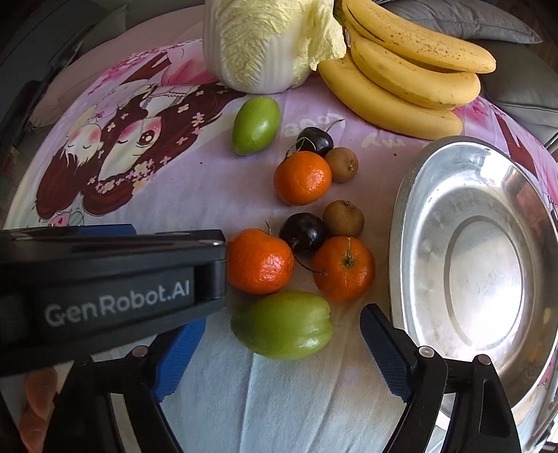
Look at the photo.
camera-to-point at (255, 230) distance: 4.9 in.
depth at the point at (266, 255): 4.4 in.
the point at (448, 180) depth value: 5.8 in.
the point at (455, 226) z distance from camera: 5.5 in.
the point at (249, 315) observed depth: 4.2 in.
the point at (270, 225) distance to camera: 5.9 in.
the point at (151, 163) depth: 7.1 in.
